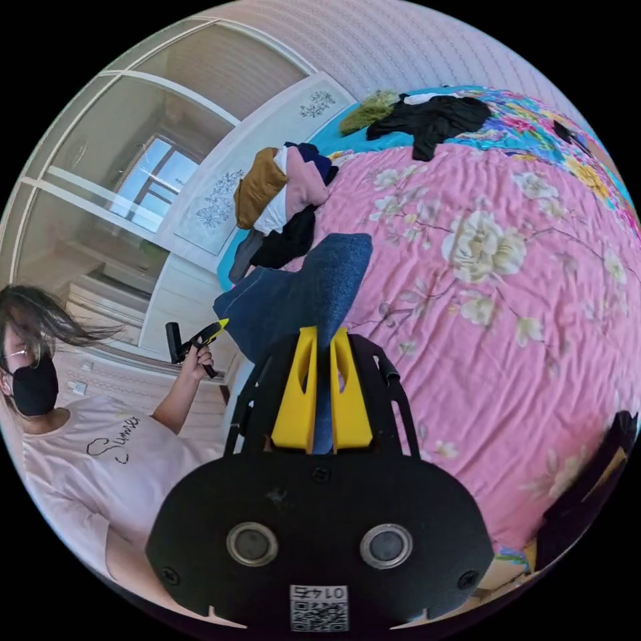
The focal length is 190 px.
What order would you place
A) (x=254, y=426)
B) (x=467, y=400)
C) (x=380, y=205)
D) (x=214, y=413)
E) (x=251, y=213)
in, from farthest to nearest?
(x=214, y=413) → (x=251, y=213) → (x=380, y=205) → (x=467, y=400) → (x=254, y=426)

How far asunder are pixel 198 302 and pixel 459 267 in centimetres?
162.5

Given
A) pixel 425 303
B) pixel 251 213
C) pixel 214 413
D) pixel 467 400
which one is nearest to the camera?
pixel 467 400

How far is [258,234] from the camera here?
2.889 ft

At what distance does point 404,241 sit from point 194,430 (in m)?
1.636

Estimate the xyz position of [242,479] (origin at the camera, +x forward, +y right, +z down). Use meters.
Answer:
(0.041, -0.023, 0.044)

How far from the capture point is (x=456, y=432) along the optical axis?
0.701 ft

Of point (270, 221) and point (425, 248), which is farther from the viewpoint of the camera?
point (270, 221)

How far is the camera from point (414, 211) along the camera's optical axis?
0.375m

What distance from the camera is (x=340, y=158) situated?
2.112 feet

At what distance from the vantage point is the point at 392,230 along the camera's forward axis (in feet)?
1.316

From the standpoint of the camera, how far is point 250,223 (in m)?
0.696

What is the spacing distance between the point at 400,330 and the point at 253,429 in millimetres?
321

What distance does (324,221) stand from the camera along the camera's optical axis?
0.557 m

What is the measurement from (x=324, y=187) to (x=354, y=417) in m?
0.749

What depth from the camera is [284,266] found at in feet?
2.029

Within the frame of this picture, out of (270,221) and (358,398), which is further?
(270,221)

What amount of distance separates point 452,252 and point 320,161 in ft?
1.957

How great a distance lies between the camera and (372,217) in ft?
1.472

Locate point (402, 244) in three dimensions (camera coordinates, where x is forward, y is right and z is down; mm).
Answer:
(378, 187, -187)

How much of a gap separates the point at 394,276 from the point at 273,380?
0.361 m

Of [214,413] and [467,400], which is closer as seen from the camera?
[467,400]

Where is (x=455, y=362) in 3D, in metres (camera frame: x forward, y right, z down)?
(0.250, 0.216, 0.056)
